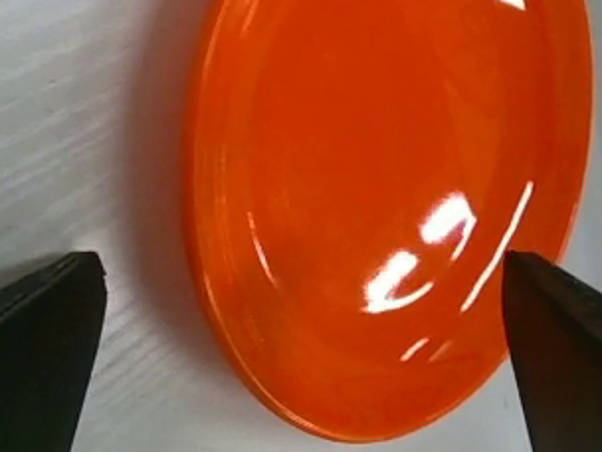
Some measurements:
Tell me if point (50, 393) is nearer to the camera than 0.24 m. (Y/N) Y.
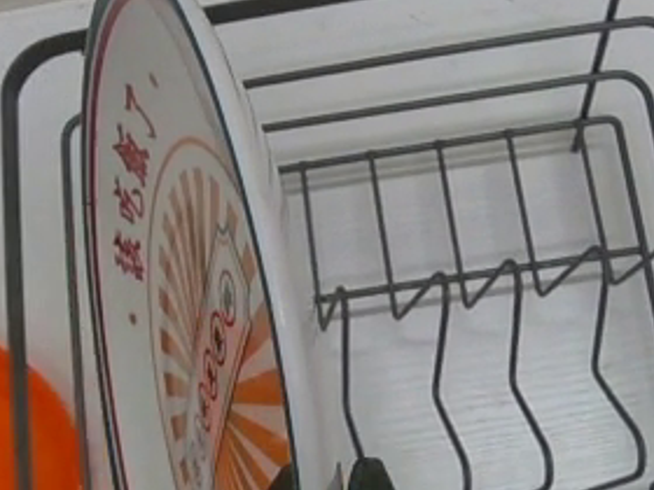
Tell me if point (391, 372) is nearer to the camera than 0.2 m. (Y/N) N.
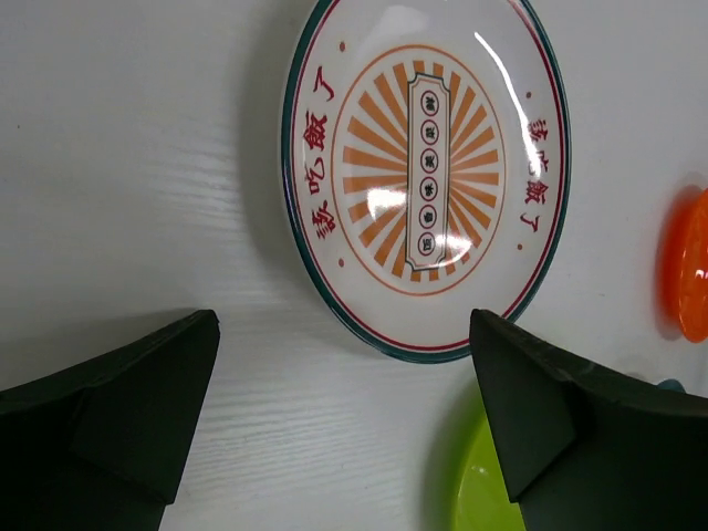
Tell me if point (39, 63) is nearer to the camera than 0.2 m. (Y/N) Y.
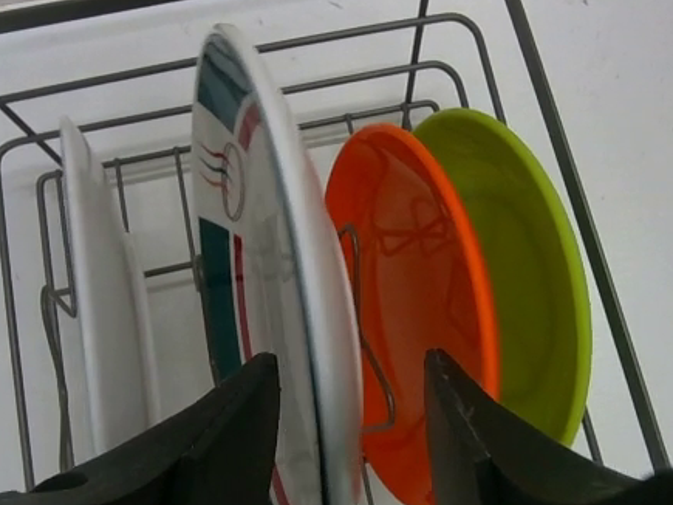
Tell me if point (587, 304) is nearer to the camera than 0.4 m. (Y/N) Y.
